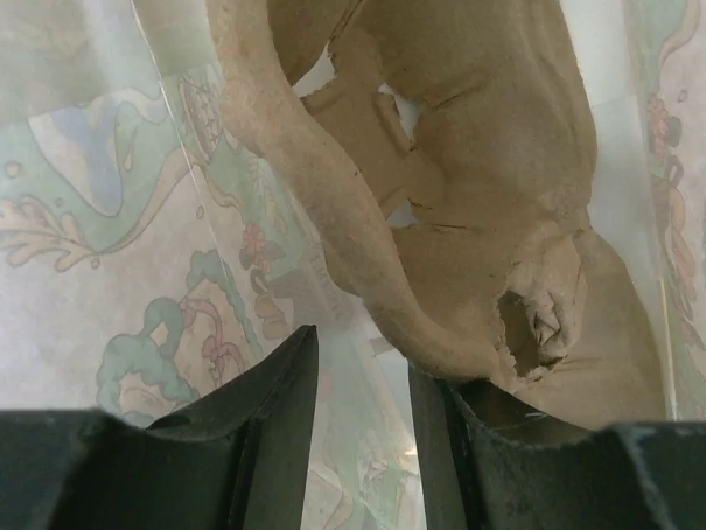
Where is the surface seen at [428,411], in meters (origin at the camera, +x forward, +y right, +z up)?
(0.097, 0.016, -0.031)

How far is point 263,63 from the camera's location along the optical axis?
0.082 metres

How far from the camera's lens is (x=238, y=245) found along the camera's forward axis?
16.7 centimetres

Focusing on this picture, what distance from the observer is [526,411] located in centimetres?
7.5

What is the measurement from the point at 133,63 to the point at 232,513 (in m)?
0.151

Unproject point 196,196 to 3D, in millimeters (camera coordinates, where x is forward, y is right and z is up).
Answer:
(163, -55, 24)

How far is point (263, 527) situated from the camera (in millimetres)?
74

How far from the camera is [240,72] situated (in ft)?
0.267

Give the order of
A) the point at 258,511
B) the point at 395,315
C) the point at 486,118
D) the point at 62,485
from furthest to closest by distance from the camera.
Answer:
the point at 486,118
the point at 395,315
the point at 258,511
the point at 62,485

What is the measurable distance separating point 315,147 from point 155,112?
0.103m

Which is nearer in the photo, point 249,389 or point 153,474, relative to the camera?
point 153,474

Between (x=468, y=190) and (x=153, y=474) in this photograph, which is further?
(x=468, y=190)

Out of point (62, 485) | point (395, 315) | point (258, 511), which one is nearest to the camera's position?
point (62, 485)

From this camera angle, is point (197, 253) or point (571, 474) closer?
point (571, 474)

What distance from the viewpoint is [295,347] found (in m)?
0.115

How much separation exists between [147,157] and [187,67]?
0.033 metres

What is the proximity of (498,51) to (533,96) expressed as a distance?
0.057 feet

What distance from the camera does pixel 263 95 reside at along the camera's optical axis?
0.267 feet

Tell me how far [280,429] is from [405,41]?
117 millimetres

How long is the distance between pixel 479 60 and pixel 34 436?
144 mm

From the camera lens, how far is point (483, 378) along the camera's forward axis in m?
0.098

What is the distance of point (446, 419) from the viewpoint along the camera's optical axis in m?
0.077

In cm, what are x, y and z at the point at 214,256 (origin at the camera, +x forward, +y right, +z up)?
(16.5, -4.9, 0.3)
